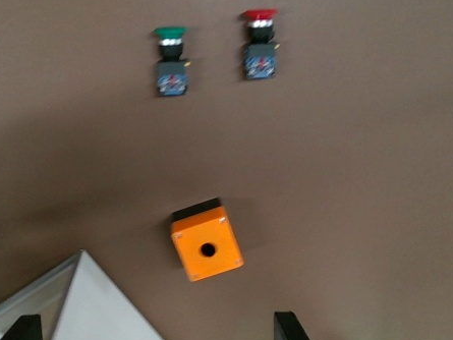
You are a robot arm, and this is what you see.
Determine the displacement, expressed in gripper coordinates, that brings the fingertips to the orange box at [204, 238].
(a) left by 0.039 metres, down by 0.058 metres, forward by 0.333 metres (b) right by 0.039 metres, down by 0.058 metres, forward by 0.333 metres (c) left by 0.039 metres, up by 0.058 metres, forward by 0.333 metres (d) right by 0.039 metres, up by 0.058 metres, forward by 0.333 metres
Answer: b
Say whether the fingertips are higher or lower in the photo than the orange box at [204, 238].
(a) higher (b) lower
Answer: b
